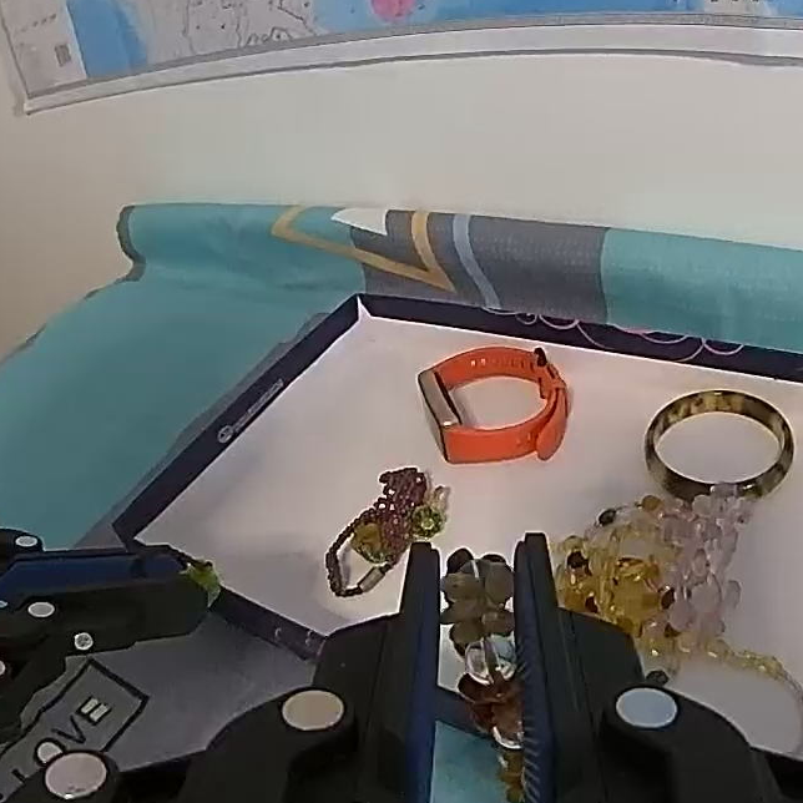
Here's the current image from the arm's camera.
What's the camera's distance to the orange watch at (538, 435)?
Close to 12.4 inches.

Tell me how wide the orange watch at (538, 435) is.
I'd estimate 2.4 inches.

